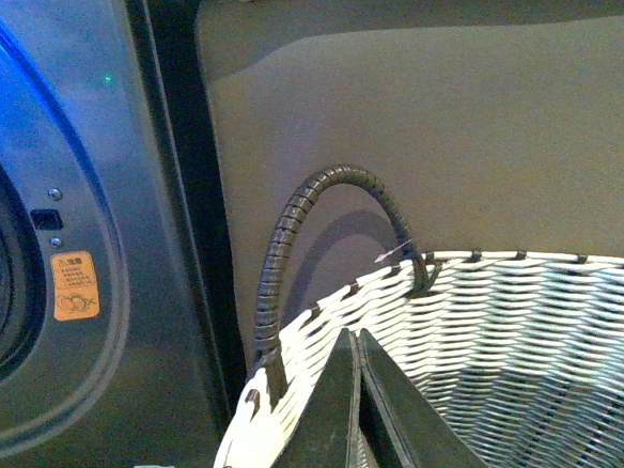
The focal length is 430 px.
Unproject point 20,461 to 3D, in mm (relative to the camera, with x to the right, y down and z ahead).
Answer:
(-286, 223, 407)

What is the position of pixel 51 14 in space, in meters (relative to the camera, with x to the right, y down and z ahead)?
(-0.140, -0.118, 0.228)

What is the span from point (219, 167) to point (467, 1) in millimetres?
182

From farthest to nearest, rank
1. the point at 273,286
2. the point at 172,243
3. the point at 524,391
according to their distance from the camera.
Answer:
the point at 524,391, the point at 172,243, the point at 273,286

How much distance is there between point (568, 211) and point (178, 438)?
0.38m

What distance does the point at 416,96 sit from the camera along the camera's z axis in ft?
0.87

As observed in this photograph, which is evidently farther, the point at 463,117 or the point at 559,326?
the point at 559,326

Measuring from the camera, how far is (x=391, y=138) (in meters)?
0.28

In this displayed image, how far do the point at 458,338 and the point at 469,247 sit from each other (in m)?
0.08

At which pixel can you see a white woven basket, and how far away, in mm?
[501, 324], 334 mm

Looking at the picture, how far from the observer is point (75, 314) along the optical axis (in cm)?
32.8

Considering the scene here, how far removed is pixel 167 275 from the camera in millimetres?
306

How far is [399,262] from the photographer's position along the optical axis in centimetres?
28.9

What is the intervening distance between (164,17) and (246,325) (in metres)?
0.24

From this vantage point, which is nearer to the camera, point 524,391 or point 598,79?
point 598,79

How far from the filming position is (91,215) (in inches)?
11.29

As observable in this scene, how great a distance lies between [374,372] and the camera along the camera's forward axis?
8.0 centimetres

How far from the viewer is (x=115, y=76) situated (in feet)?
0.80
